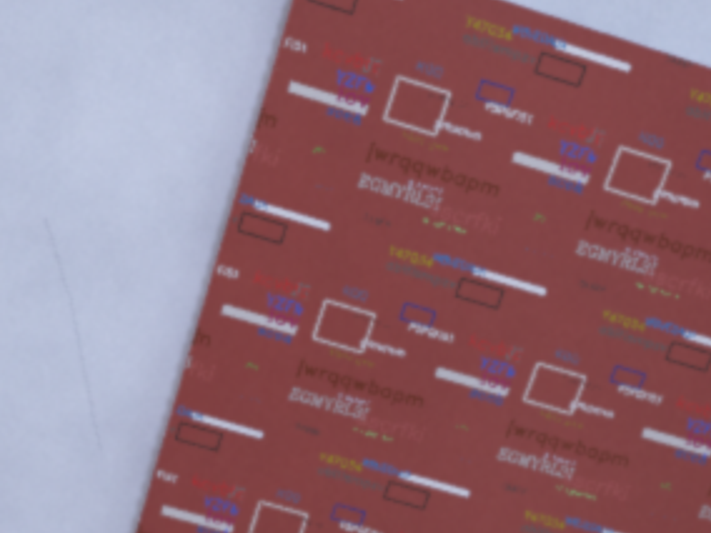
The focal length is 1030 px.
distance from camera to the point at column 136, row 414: 25 centimeters
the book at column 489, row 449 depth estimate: 25 centimeters
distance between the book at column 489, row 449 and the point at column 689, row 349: 5 centimeters
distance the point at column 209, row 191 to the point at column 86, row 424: 7 centimeters
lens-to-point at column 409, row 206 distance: 24 centimeters
